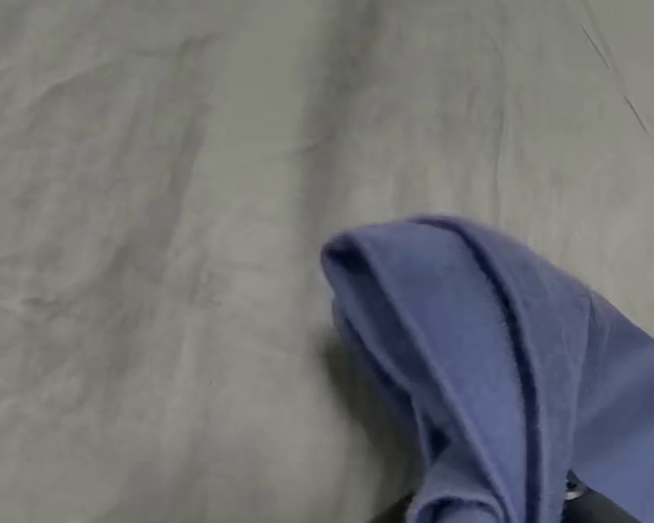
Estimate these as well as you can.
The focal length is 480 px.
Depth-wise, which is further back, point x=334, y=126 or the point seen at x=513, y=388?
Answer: point x=334, y=126
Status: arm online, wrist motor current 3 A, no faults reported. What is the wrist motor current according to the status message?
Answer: It's 3 A.
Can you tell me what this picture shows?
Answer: A folded piece of blue-purple fabric with a visible seam is bunched up near dark gripper parts, above a wrinkled grey-green cloth surface.
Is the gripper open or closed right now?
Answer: It's hard to tell, because the fabric hides most of the gripper.
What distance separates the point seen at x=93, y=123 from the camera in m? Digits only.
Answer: 0.071
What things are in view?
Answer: A blue-purple piece of fabric, a wrinkled grey-green cloth, and dark parts of a gripper at the bottom edge.
